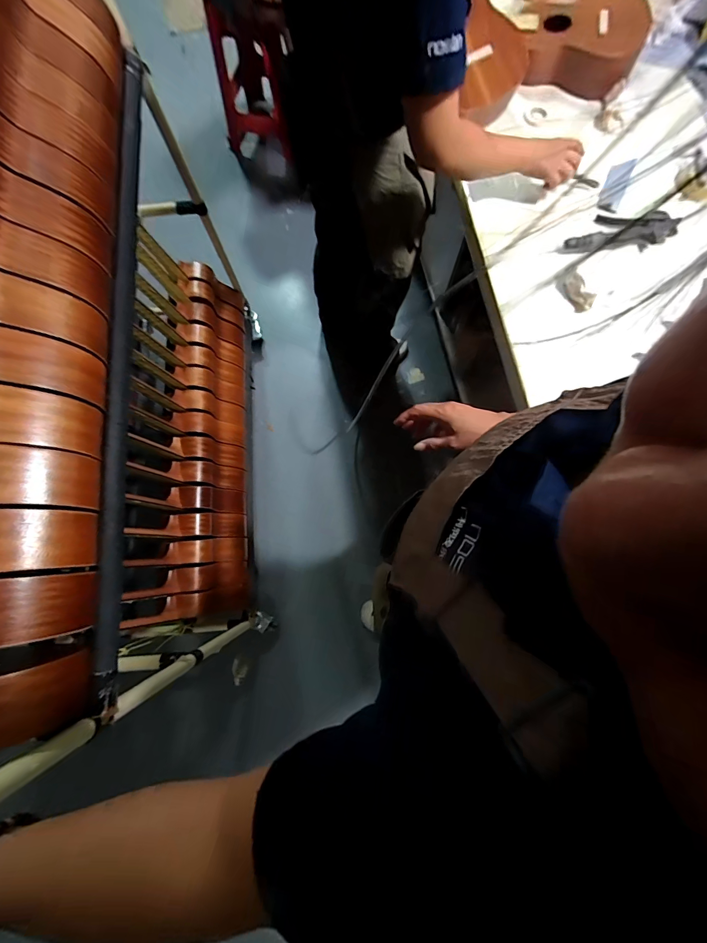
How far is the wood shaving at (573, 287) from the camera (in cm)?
68.0
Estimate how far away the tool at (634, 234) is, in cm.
70.3
